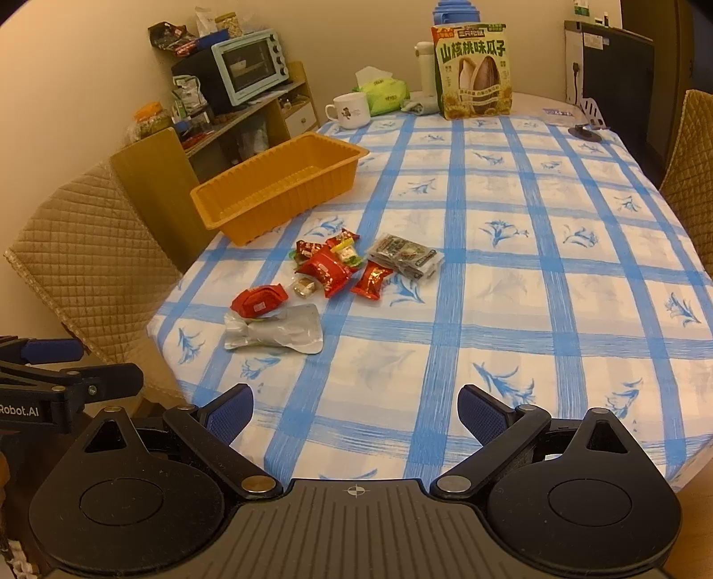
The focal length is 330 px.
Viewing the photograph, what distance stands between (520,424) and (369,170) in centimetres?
57.2

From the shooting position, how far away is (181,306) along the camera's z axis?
0.431 metres

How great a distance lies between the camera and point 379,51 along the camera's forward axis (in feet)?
3.850

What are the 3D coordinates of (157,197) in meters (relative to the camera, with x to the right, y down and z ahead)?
(-0.707, -0.394, 0.993)

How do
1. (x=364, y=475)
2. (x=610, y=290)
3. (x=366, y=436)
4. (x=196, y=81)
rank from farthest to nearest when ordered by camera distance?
(x=196, y=81)
(x=610, y=290)
(x=366, y=436)
(x=364, y=475)

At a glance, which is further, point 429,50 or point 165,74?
point 165,74

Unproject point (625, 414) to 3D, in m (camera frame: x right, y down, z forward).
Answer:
(0.238, 0.094, 0.210)

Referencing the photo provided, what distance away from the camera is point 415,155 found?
583mm

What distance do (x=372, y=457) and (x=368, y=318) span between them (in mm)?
145

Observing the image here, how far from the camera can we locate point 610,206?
1.277 feet

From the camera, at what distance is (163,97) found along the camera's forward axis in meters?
1.029

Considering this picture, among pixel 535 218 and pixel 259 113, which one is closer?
pixel 535 218

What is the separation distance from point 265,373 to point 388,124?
691mm

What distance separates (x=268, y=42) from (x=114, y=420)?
1.683 meters

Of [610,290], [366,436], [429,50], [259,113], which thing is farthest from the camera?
[259,113]

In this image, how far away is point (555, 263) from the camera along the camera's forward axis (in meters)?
0.341

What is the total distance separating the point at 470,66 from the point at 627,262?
57.6 centimetres

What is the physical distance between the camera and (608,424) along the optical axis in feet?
0.216

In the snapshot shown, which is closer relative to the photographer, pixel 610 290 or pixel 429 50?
pixel 610 290

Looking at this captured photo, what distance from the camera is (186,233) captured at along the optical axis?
109.7 centimetres

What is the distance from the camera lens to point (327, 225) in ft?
1.557

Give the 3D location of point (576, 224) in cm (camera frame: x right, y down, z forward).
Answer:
(30.3, -11.5, 37.6)

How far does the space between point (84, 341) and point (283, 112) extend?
1.191m
